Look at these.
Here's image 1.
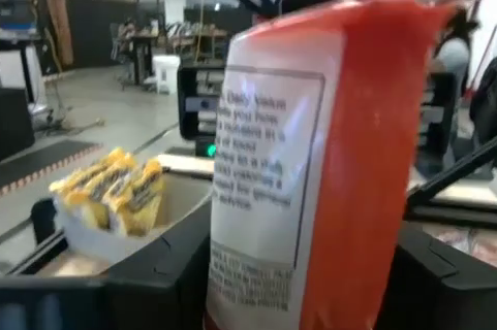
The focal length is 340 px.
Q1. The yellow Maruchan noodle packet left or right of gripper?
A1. left

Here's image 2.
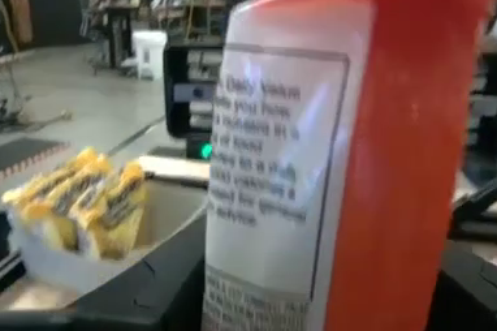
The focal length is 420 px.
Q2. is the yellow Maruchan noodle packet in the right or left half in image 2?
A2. left

